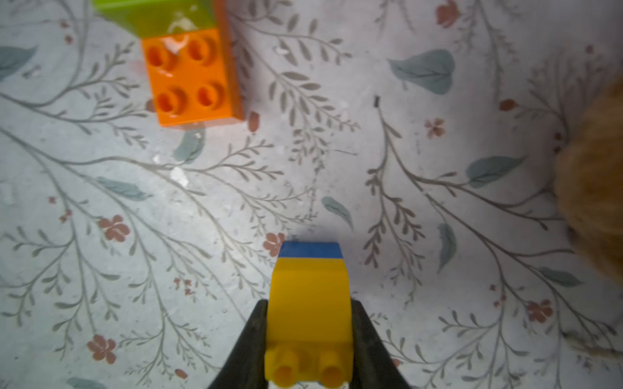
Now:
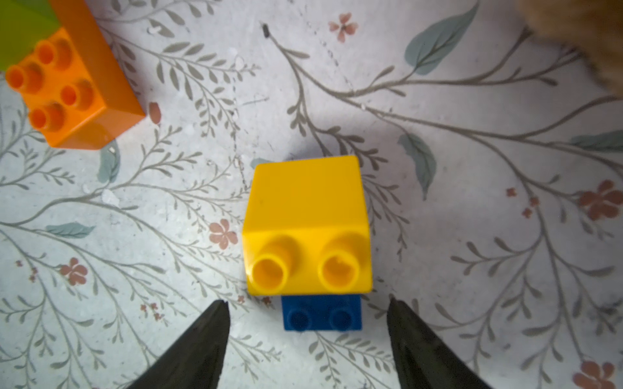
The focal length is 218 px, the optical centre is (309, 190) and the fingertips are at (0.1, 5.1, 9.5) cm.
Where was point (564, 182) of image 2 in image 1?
[525, 292]
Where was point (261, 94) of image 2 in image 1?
[352, 149]
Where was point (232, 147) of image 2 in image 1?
[311, 180]
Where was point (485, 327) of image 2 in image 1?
[440, 368]
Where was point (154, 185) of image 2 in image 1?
[228, 182]
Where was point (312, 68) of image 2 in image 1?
[399, 147]
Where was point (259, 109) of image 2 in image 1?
[346, 159]
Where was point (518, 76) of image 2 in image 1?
[528, 215]
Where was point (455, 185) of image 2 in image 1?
[461, 270]
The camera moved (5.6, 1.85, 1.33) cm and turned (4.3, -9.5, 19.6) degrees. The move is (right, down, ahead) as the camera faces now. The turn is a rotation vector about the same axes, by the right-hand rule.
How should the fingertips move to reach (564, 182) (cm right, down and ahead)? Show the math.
Same point in image 1: (525, 292)
Lens distortion: small
Corrected for the turn = (525, 292) rotated by (-4.3, 9.5, -19.6) degrees = (654, 231)
Disparity in x = 654 - 564 = 90 px
Pixels from centre = 654 - 309 = 345 px
Depth = (focal length · move right - pixels from centre · move ahead) / disparity = (218 · 5.6 - 345 · 1.33) / 90 = (1220.8 - 458.85) / 90 = 761.95 / 90 = 8.5 cm
Right of the camera = (x - centre x) · depth / focal length = (564 - 309) · 8.5 / 218 = 9.9 cm
Down from the camera = (y - centre y) · depth / focal length = (182 - 190) · 8.5 / 218 = -0.3 cm
From the fingertips = (right, down, depth) - fingertips = (9.9, -0.3, 8.5) - (0.1, 5.1, 9.5) = (9.8, -5.4, -1.0) cm
Between the fingers? no
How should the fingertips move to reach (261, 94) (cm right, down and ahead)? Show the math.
Same point in image 1: (352, 149)
Lens distortion: small
Corrected for the turn = (352, 149) rotated by (-4.3, 9.5, -19.6) degrees = (375, 146)
Disparity in x = 375 - 261 = 114 px
Pixels from centre = 375 - 309 = 66 px
Depth = (focal length · move right - pixels from centre · move ahead) / disparity = (218 · 5.6 - 66 · 1.33) / 114 = (1220.8 - 87.78) / 114 = 1133.02 / 114 = 9.9 cm
Right of the camera ≈ -2.2 cm
Down from the camera ≈ -4.1 cm
From the fingertips = (right, down, depth) - fingertips = (-2.2, -4.1, 9.9) - (0.1, 5.1, 9.5) = (-2.3, -9.2, 0.4) cm
Between the fingers? no
